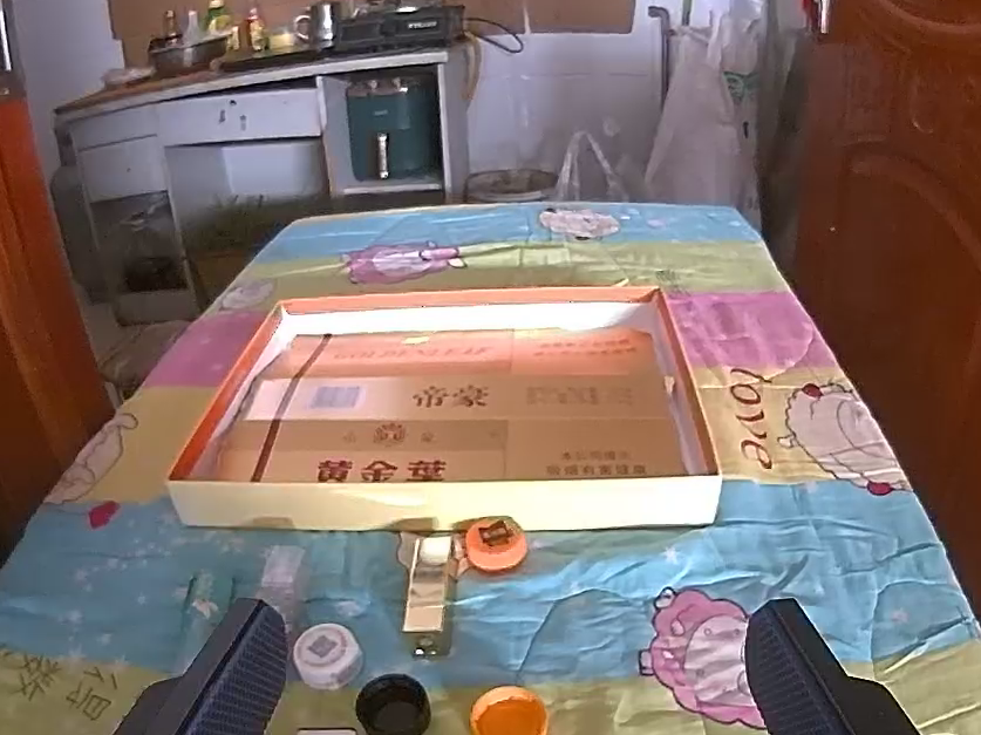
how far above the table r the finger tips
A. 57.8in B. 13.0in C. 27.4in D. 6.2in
D
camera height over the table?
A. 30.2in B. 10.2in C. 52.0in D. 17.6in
B
